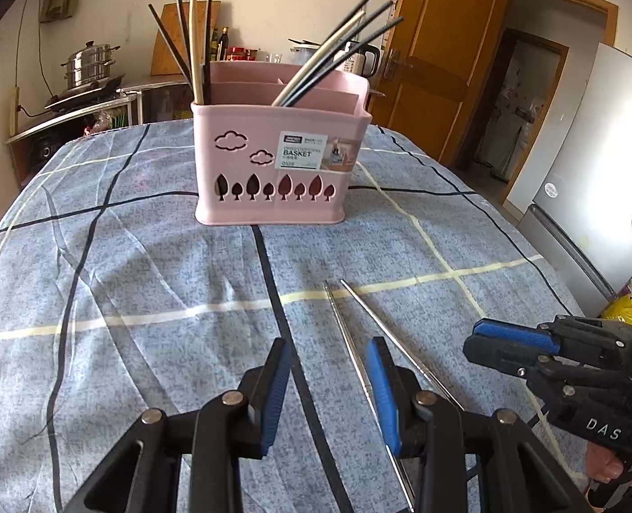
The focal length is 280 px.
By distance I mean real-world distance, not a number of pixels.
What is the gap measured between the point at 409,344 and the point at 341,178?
0.501ft

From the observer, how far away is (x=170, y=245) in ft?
0.671

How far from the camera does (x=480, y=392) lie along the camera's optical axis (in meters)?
0.152

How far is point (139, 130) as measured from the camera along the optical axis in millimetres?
398

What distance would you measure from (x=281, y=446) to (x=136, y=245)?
0.619ft

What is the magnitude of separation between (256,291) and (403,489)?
15.9cm

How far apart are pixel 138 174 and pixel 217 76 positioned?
15.6 cm

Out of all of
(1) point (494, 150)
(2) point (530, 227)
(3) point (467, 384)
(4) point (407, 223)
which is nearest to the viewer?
(3) point (467, 384)

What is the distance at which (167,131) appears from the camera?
1.321 feet

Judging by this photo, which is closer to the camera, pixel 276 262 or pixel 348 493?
pixel 348 493

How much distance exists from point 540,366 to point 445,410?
0.081 meters

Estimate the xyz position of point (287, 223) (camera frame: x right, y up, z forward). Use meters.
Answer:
(-0.027, 0.031, 0.258)

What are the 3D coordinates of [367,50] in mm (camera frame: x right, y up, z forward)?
(221, 954, 993)

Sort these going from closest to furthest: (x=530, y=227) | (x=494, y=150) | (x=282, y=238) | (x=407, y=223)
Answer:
(x=282, y=238) → (x=407, y=223) → (x=530, y=227) → (x=494, y=150)

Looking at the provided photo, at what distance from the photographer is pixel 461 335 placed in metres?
0.188

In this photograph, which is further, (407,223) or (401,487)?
(407,223)

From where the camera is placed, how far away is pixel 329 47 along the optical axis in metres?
0.156

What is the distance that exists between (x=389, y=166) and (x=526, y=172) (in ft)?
8.921

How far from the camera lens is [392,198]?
332 millimetres

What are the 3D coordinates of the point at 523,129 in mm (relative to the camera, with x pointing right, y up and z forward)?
(2877, 1863, 2777)

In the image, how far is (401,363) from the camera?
0.166 metres

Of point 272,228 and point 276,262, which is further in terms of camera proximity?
point 272,228

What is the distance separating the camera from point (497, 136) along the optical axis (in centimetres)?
281.1
